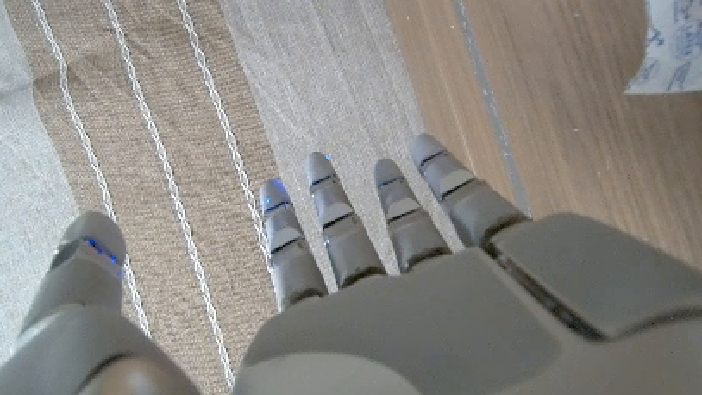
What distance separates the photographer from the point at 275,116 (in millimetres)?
555

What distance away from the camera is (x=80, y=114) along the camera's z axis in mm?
552

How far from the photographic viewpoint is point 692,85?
11.6 cm

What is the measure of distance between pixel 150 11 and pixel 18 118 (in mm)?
262

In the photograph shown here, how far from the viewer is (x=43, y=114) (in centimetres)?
55.2

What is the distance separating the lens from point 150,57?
55.2 cm

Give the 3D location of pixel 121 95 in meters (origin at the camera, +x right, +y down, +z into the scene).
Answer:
(-0.352, -0.143, 0.551)

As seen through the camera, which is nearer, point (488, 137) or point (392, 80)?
point (488, 137)

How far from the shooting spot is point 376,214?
21.99 inches

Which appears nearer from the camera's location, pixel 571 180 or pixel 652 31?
pixel 652 31

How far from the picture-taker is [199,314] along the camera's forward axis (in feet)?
1.847

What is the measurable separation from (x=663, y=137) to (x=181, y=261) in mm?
563

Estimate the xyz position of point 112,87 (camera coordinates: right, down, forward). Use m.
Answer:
(-0.367, -0.156, 0.551)

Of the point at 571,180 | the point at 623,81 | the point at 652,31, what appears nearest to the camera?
the point at 652,31

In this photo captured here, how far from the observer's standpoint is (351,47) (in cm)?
55.2

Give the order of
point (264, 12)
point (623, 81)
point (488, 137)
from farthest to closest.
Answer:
1. point (264, 12)
2. point (488, 137)
3. point (623, 81)

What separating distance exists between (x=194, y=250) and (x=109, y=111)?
0.778 ft

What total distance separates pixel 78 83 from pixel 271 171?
331mm

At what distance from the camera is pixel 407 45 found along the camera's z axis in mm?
497

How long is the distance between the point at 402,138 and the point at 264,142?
0.200m

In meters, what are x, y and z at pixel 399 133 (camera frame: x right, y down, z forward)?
(0.066, -0.085, 0.556)

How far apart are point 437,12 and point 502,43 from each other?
0.119 m

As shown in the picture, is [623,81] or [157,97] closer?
[623,81]
